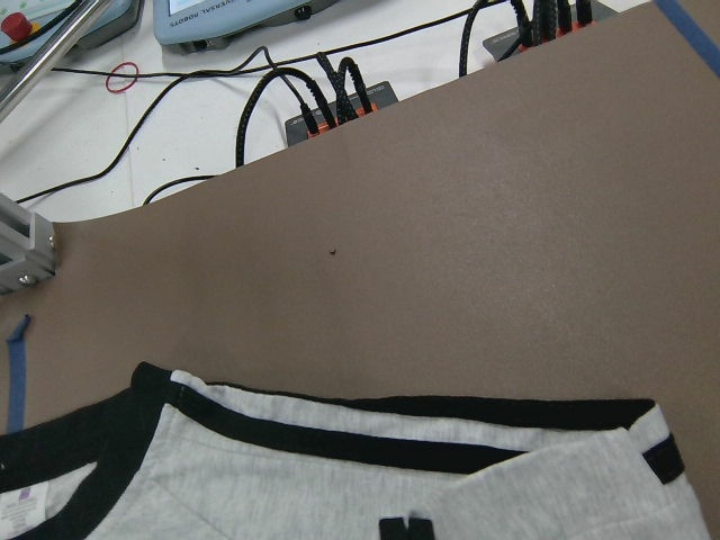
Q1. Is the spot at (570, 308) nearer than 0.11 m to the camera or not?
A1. no

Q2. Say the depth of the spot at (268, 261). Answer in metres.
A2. Close to 0.278 m.

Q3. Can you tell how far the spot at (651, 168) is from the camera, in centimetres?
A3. 24.8 cm, roughly.

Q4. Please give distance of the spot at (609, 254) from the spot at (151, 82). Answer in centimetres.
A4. Close to 48.5 cm.

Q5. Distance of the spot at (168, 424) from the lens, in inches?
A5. 9.6 in.

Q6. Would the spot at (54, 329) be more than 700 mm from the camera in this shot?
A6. no

